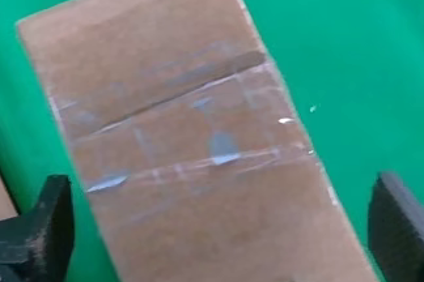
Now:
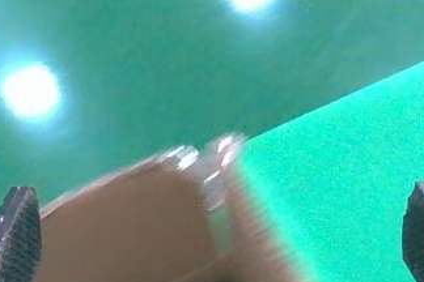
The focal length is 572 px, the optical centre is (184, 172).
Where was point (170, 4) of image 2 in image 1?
out of view
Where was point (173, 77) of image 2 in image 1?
out of view
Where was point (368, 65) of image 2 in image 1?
out of view
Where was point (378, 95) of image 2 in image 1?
out of view
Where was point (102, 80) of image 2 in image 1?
out of view
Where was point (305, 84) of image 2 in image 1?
out of view
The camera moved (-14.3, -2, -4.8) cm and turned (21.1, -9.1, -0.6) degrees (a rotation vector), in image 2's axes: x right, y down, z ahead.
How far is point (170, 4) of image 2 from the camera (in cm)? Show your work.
Match in image 1: out of view, so can't triangulate
Depth ~ 57.0 cm
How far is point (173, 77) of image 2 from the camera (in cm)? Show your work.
Match in image 1: out of view, so can't triangulate
Depth ~ 52.9 cm
